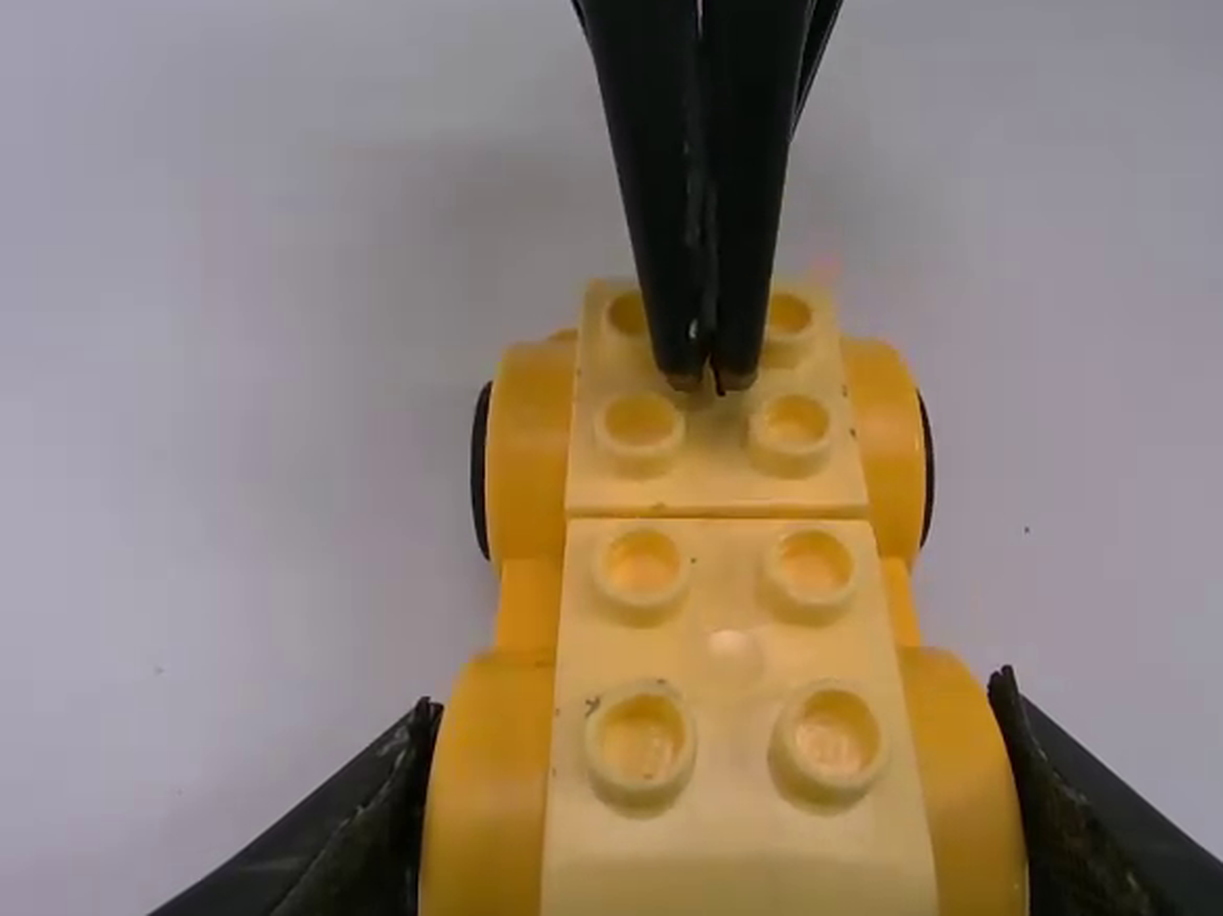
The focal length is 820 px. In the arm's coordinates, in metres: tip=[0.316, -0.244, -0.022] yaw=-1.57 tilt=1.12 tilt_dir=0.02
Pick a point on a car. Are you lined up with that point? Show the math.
Car: at (730, 636)
Going straight down, the gripper lands at: (691, 749)
Error right in the picture: about 0.005 m
Error up in the picture: about 0.003 m
Picture right, in the arm's axes = (cos(yaw), sin(yaw)) = (cos(-1.57), sin(-1.57)) = (0.001, -1.000)
Picture up, in the arm's axes = (-sin(yaw), cos(yaw)) = (1.000, 0.001)
Move = error right * picture right + error up * picture up = 0.005 * (0.001, -1.000) + 0.003 * (1.000, 0.001) = (0.003, -0.005) m
Target = tip + move = (0.316, -0.244) + (0.003, -0.005) = (0.319, -0.249) m
Length of the move = sqrt(0.003^2 + (-0.005)^2) = 0.006 m
Lined up (within 0.02 m)? 0.006 < 0.02, so yes
